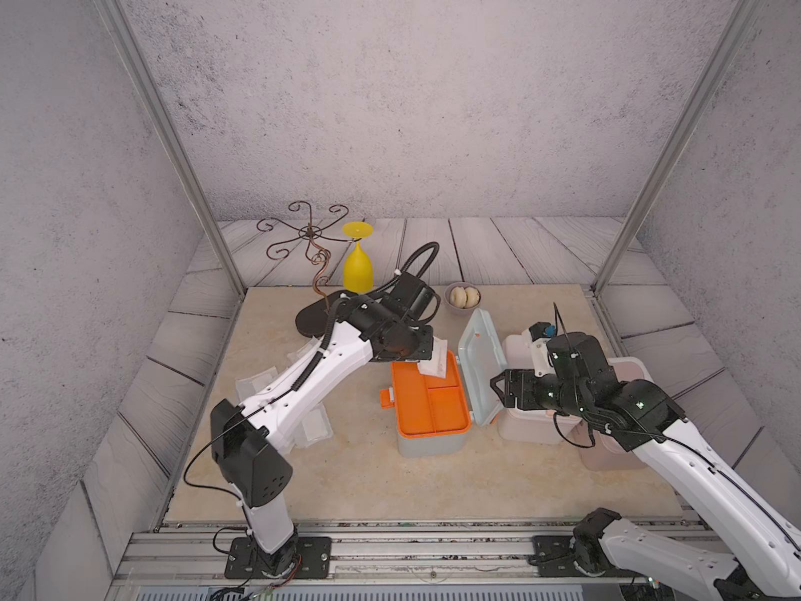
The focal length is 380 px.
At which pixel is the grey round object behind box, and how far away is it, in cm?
(461, 297), 112.6 cm
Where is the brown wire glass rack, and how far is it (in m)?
(316, 315), 1.150 m
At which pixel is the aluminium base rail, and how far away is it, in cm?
(408, 553), 75.5 cm
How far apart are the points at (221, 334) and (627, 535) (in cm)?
111.0
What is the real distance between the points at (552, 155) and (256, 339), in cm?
94.6
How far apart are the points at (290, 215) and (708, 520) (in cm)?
105.9
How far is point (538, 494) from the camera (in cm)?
82.8
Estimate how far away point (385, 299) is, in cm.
60.4
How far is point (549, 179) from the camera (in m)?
0.992
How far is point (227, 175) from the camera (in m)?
0.976
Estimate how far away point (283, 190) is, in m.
1.014
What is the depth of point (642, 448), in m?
0.465
